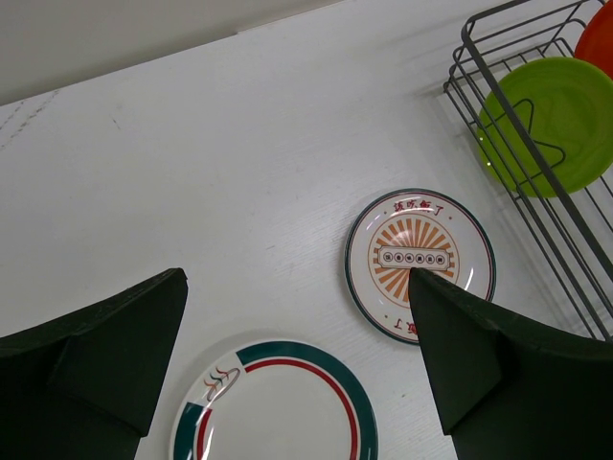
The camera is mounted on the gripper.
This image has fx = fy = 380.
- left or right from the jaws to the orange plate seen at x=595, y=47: right
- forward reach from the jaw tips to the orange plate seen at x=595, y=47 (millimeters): 297
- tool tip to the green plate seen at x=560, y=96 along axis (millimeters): 273
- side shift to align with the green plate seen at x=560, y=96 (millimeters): 269 right
